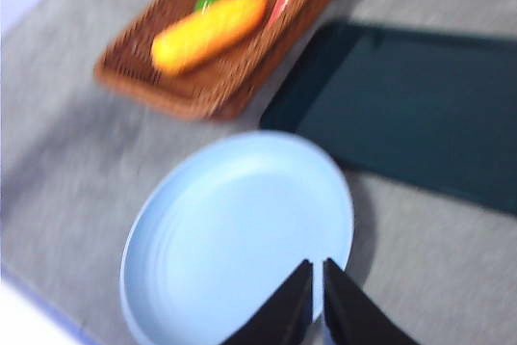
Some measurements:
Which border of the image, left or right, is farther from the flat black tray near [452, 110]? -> left
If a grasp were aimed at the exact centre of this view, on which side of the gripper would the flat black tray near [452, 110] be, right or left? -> right
